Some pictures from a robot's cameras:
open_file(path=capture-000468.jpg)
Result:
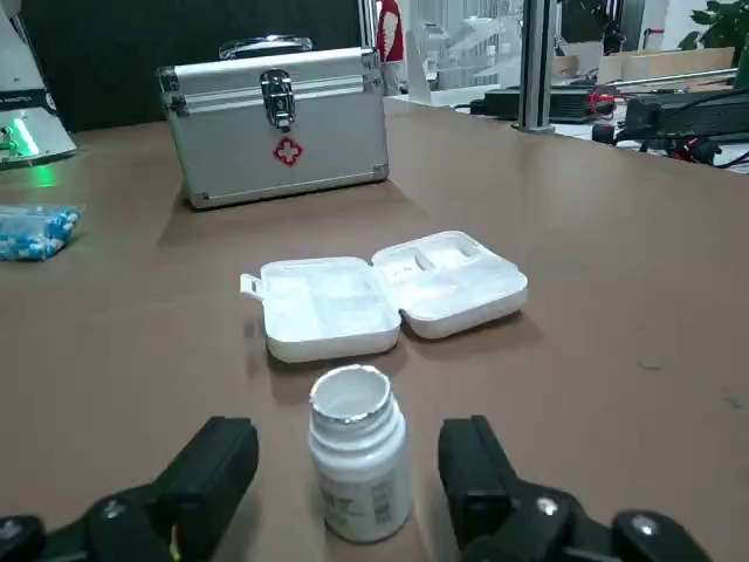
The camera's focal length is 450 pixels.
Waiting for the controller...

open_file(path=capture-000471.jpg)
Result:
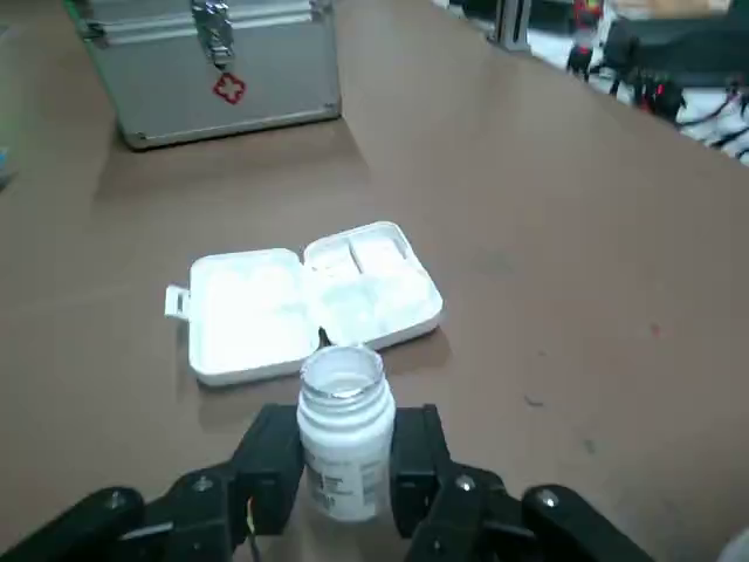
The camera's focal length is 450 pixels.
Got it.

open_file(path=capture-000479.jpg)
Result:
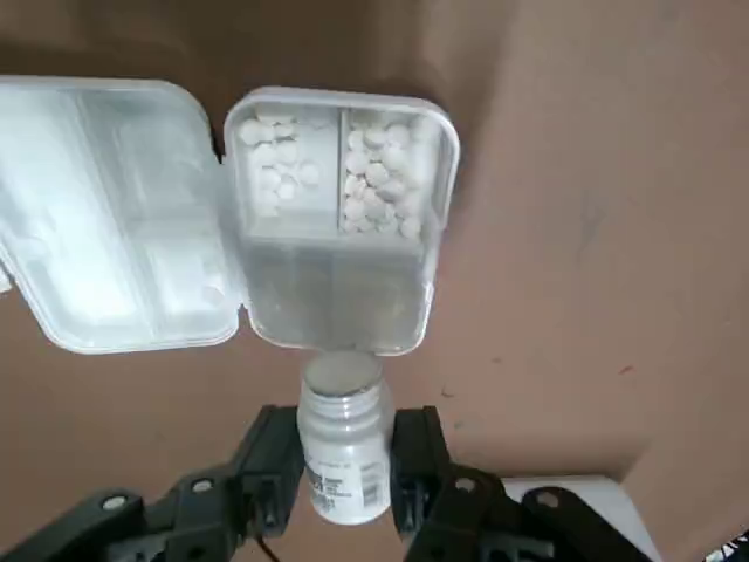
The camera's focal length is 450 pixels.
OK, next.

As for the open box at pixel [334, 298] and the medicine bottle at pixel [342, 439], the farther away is the open box.
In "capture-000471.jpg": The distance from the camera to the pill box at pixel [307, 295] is 30 centimeters.
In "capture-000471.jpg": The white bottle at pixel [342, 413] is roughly 3 centimeters across.
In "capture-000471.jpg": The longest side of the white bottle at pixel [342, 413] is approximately 6 centimeters.
